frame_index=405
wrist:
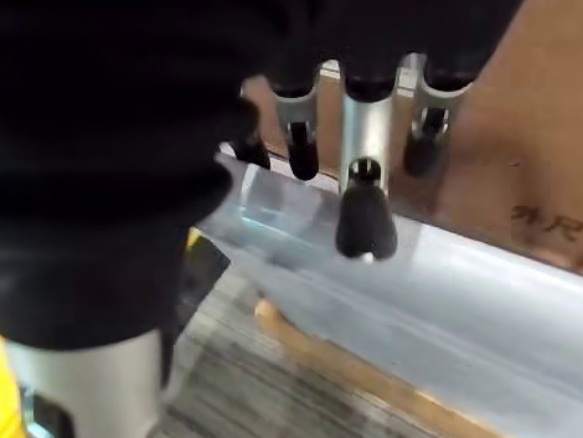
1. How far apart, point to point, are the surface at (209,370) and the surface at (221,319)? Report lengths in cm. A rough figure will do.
Close to 8 cm.
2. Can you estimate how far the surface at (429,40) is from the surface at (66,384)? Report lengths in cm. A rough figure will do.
Roughly 9 cm in a straight line.
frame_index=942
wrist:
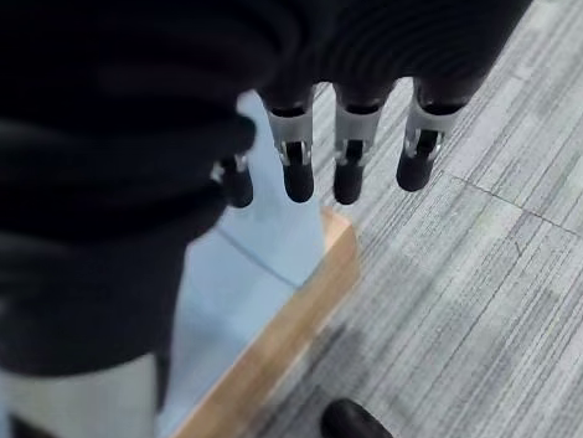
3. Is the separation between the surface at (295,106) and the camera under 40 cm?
Yes.
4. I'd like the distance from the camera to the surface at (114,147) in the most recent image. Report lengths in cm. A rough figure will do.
About 9 cm.
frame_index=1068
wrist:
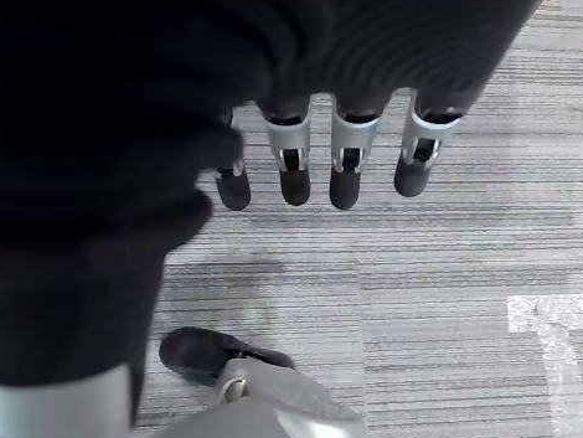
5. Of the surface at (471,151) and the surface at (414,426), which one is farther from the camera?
the surface at (471,151)
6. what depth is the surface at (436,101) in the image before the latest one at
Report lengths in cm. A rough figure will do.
About 11 cm.
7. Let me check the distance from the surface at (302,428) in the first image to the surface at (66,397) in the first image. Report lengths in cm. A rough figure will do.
My estimate is 54 cm.
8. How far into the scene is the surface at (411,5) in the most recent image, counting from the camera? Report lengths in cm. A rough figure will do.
It's 7 cm away.
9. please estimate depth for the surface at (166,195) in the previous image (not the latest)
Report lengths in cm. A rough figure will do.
Roughly 10 cm.
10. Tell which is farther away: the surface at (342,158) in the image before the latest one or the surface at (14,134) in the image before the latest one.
I think the surface at (342,158) in the image before the latest one.
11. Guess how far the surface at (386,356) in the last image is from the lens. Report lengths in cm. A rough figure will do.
Roughly 54 cm from the viewpoint.
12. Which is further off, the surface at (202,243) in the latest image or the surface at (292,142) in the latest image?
The surface at (202,243) in the latest image, I'd say.
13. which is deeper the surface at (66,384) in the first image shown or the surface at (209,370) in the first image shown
The more distant is the surface at (209,370) in the first image shown.
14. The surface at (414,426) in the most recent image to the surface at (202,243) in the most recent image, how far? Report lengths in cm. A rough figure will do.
Around 39 cm, point to point.
